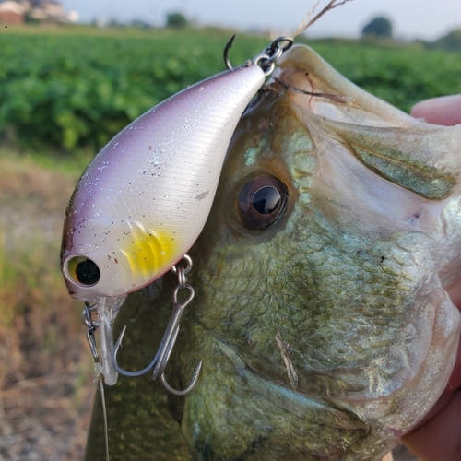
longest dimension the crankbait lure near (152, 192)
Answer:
65 mm
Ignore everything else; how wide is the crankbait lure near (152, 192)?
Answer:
25 mm
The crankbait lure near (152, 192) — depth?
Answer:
134 mm
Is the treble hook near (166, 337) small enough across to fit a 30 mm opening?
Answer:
Yes
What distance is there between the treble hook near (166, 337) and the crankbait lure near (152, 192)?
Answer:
32 mm
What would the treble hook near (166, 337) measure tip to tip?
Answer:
26 mm
